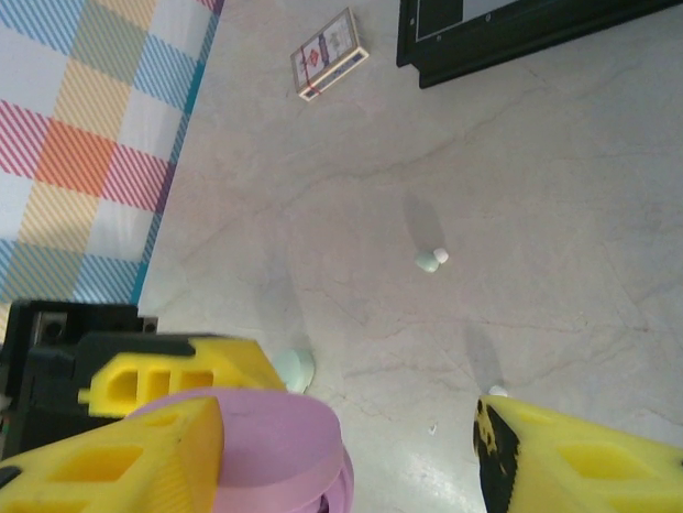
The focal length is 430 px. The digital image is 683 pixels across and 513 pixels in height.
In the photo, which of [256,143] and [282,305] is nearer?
[282,305]

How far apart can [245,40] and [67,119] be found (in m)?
0.27

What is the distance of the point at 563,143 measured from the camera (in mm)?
307

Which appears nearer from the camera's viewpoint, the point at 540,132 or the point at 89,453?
the point at 89,453

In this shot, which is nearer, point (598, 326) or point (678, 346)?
point (678, 346)

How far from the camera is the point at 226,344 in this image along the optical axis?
146 millimetres

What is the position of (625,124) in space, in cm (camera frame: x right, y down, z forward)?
(18.8, -8.7, 28.4)

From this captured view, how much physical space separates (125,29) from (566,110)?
621 millimetres

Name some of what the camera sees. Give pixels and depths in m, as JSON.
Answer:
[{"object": "tiny mint-green plastic earbud", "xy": [431, 259], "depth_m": 0.344}]

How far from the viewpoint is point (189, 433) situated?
7.6cm

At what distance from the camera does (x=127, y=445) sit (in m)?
0.07

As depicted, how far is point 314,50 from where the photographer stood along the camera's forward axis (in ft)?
1.56

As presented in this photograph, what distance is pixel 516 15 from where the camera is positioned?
303 mm

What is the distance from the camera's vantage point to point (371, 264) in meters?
0.40

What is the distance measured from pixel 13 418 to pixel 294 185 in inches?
14.54

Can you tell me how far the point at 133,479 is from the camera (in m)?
0.06

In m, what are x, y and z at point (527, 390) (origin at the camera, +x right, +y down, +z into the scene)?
(0.126, 0.091, 0.292)

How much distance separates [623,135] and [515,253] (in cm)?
10.2
